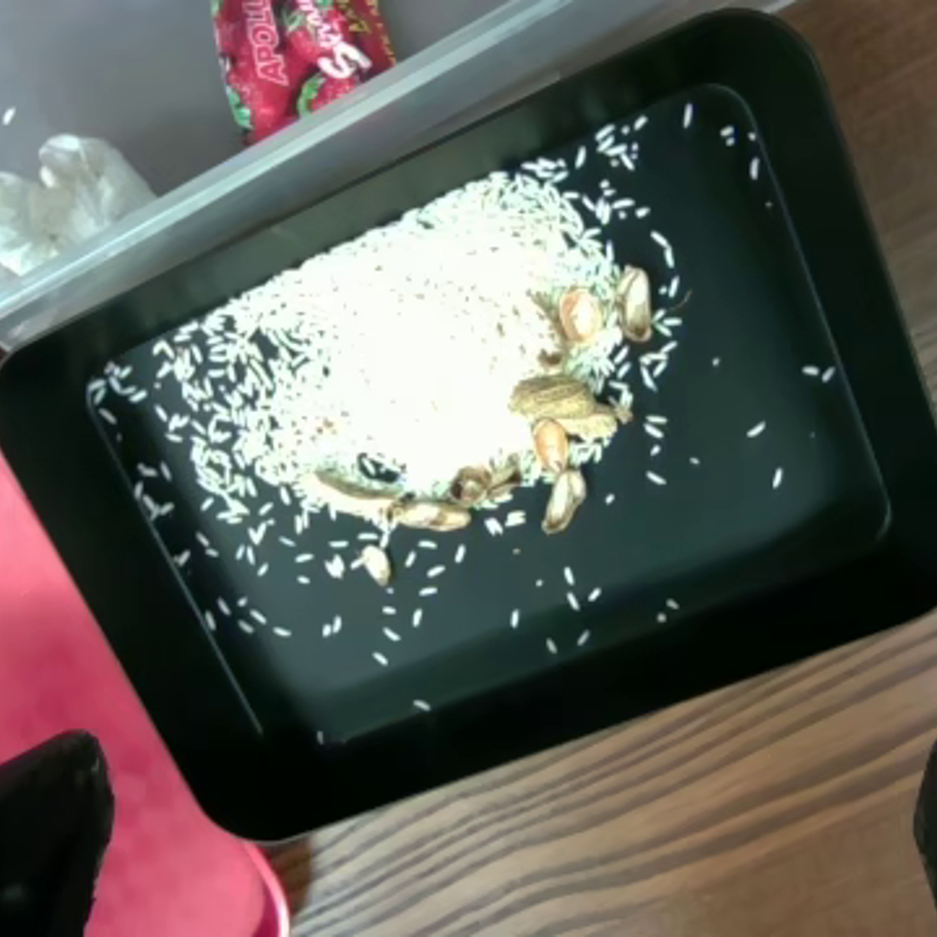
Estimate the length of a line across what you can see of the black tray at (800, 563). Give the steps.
Physical size ≈ 27.3 cm
Opposite edges: (111, 640), (885, 281)
Apparent size = √((885 − 111)² + (640 − 281)²) = 853 px
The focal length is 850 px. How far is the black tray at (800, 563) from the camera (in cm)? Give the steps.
Depth = focal length × physical size / apparent size = 850 × 27.3 / 853 = 27.2 cm
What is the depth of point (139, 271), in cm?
25.2
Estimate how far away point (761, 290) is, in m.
0.276
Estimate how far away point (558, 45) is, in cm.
21.5
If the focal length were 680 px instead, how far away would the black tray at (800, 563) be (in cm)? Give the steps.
Depth = focal length × physical size / apparent size = 680 × 27.3 / 853 = 21.8 cm
